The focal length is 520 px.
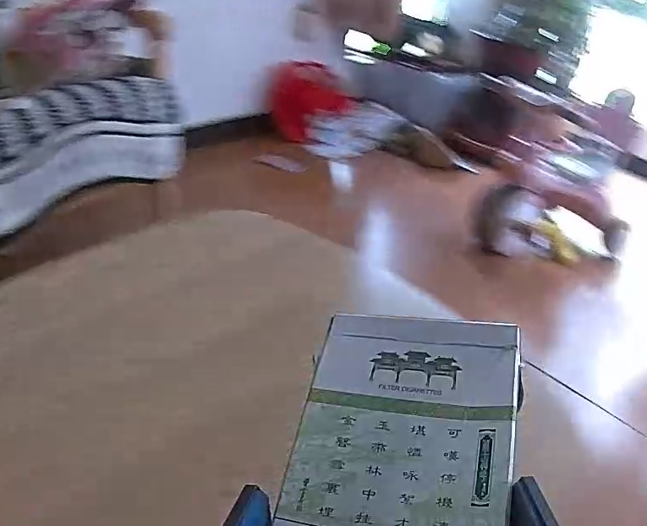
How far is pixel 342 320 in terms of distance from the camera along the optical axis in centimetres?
15.4

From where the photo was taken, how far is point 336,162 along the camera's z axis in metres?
2.12

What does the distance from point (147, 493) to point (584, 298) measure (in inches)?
56.78

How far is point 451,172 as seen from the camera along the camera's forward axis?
2.19 metres

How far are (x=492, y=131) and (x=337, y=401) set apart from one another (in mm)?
2470

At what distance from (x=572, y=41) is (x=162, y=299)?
244.4cm

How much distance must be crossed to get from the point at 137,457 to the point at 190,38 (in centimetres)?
192.2

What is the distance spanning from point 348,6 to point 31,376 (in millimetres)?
2279

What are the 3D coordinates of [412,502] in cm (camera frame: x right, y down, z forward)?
(2.0, 5.4, 10.8)

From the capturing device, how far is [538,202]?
5.040 feet

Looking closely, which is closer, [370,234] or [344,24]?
[370,234]

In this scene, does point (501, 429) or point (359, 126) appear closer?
point (501, 429)

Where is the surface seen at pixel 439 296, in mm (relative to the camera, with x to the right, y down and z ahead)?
(302, 84, 1339)

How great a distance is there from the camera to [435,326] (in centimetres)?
14.6

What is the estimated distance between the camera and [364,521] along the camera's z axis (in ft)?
0.35

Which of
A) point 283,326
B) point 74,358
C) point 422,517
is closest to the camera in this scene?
point 422,517

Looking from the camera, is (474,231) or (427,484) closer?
(427,484)

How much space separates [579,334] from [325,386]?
1.31 meters

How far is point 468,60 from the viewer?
246.7cm

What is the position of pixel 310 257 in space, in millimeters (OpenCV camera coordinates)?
(-14, -6, 568)

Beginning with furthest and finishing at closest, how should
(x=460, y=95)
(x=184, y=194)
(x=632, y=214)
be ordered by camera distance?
(x=460, y=95), (x=632, y=214), (x=184, y=194)

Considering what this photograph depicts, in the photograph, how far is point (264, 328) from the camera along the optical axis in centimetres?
45.9

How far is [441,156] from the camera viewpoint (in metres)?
2.14
